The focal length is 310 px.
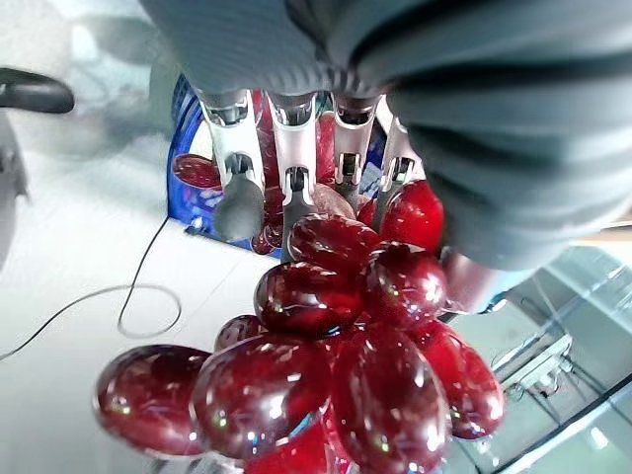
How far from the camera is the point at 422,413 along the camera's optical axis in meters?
0.069

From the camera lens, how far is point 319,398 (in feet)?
0.264

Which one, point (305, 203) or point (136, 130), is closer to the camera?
point (305, 203)

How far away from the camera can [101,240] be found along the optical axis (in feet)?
2.736

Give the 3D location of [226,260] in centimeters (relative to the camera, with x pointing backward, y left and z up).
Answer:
(-110.6, 34.1, -1.4)

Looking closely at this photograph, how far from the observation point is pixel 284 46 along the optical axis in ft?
0.202

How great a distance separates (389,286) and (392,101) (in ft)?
0.138

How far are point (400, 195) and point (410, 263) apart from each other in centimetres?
4.1

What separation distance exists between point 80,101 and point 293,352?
0.769 metres

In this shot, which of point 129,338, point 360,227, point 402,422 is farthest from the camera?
point 129,338

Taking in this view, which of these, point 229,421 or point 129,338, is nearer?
point 229,421

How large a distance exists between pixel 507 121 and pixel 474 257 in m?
0.031

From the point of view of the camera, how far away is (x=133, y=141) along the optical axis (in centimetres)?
68.9

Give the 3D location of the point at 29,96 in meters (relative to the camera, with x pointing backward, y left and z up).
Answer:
(-0.537, 0.514, 0.282)

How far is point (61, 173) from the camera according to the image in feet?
2.212

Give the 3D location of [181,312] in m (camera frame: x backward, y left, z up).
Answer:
(-1.216, 0.551, -0.220)

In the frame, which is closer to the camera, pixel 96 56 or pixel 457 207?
pixel 457 207

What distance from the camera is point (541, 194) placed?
48 millimetres

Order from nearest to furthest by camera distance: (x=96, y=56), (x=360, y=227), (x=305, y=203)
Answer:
(x=360, y=227) → (x=305, y=203) → (x=96, y=56)

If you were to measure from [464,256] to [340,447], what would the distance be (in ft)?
0.199

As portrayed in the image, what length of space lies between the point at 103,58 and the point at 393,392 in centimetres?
76.7

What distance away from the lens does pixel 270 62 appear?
0.068 meters

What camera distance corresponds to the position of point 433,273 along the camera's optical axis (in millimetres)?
79
